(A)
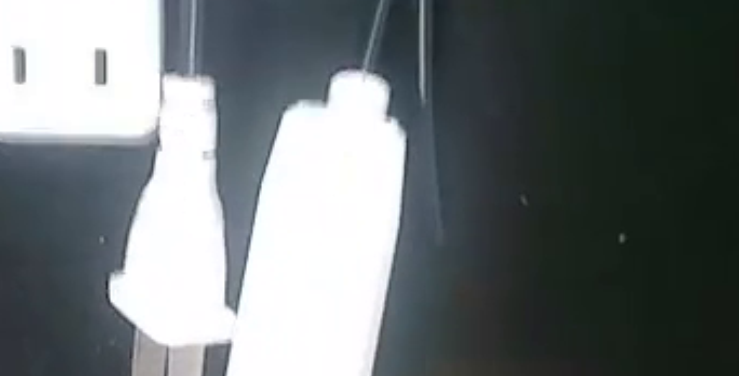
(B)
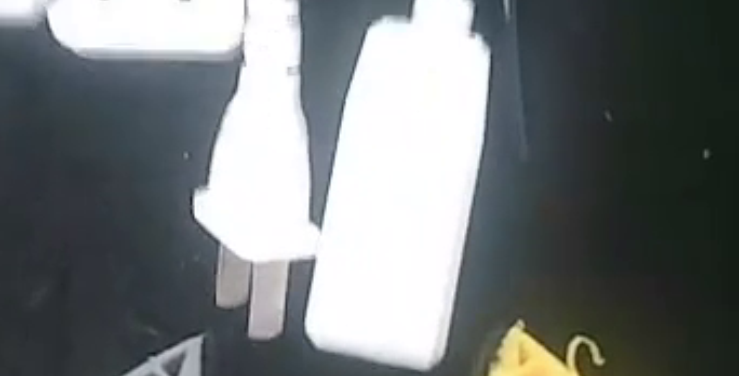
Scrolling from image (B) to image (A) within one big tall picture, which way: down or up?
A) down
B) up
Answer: B)
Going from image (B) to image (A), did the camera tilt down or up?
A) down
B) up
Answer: B)
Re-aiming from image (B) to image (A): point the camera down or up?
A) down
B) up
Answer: B)
